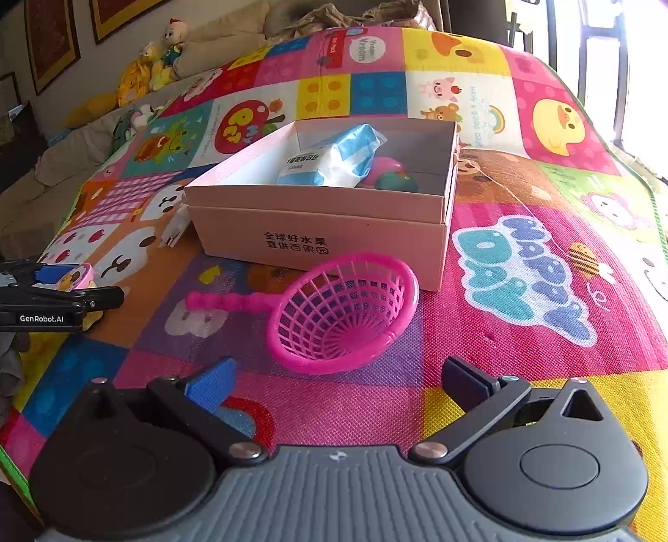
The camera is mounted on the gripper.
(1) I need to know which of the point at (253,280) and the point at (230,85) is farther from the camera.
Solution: the point at (230,85)
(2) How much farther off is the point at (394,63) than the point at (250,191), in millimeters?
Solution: about 284 mm
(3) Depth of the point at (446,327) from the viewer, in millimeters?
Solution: about 178 mm
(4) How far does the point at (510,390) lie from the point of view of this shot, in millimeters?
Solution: about 76 mm
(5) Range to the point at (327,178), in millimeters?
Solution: about 240 mm
